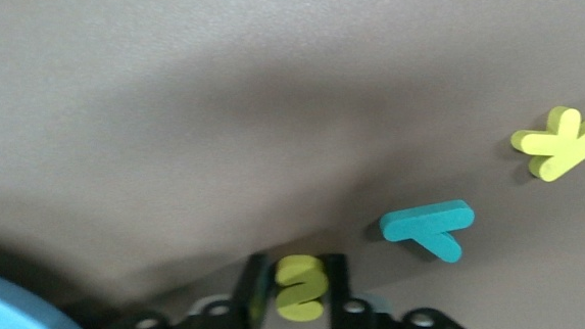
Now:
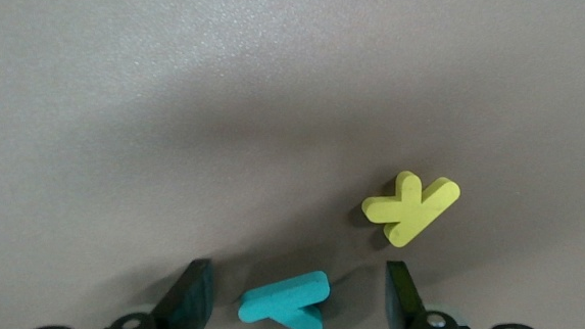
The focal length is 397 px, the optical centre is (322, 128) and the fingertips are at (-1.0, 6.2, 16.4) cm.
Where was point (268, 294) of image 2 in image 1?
[411, 217]
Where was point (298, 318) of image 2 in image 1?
[439, 242]
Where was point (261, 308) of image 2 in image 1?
[405, 228]
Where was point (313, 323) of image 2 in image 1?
[454, 248]
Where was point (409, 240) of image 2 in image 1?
[560, 175]
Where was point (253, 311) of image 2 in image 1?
[397, 231]
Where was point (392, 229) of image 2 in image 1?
[544, 163]
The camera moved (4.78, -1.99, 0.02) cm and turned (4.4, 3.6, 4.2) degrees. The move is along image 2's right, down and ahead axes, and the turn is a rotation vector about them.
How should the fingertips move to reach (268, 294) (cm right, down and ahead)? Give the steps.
In image 1: (411, 217)
Lens distortion: small
Corrected for the turn = (411, 217) rotated by (-4.4, -3.6, -4.2) degrees = (394, 242)
Parallax in x = 394 - 268 = 126 px
Pixels from centre = 394 - 322 = 72 px
Depth = (focal length · move right - pixels from centre · move ahead) / parallax = (397 · 4.78 - 72 · 0.02) / 126 = (1897.66 - 1.44) / 126 = 1896.22 / 126 = 15.0 cm
Right of the camera = (x - centre x) · depth / focal length = (268 - 322) · 15.0 / 397 = -2.0 cm
Down from the camera = (y - centre y) · depth / focal length = (294 - 128) · 15.0 / 397 = 6.3 cm
From the fingertips = (right, down, depth) - fingertips = (-2.0, 6.3, 15.0) - (-1.0, 6.2, 16.4) = (-1.0, 0.1, -1.4) cm
Between the fingers? yes
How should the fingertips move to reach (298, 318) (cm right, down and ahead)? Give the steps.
In image 1: (439, 242)
Lens distortion: small
Corrected for the turn = (439, 242) rotated by (-4.4, -3.6, -4.2) degrees = (424, 265)
Parallax in x = 424 - 298 = 126 px
Pixels from centre = 424 - 322 = 102 px
Depth = (focal length · move right - pixels from centre · move ahead) / parallax = (397 · 4.78 - 102 · 0.02) / 126 = (1897.66 - 2.04) / 126 = 1895.62 / 126 = 15.0 cm
Right of the camera = (x - centre x) · depth / focal length = (298 - 322) · 15.0 / 397 = -0.9 cm
Down from the camera = (y - centre y) · depth / focal length = (318 - 128) · 15.0 / 397 = 7.2 cm
From the fingertips = (right, down, depth) - fingertips = (-0.9, 7.2, 15.0) - (-1.0, 6.2, 16.4) = (0.1, 1.0, -1.4) cm
Between the fingers? yes
